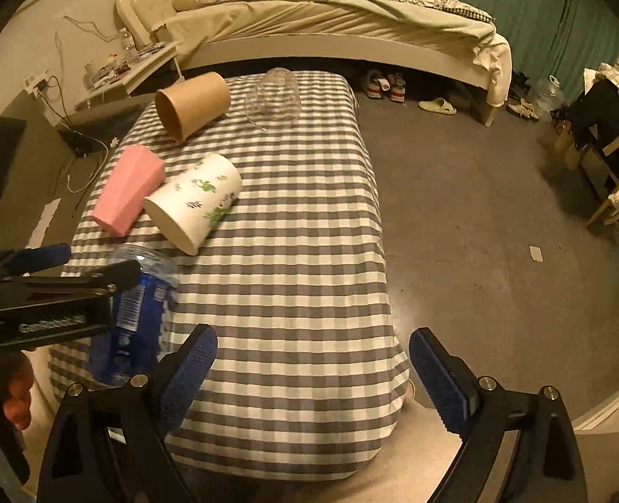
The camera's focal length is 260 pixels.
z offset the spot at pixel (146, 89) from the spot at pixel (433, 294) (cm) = 15.1
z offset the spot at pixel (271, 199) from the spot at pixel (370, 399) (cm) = 8.8
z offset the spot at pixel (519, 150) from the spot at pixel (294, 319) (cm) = 89.8
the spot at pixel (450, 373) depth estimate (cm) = 7.1
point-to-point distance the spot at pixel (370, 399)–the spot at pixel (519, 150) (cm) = 171.7
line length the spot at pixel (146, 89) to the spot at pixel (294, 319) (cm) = 135.5
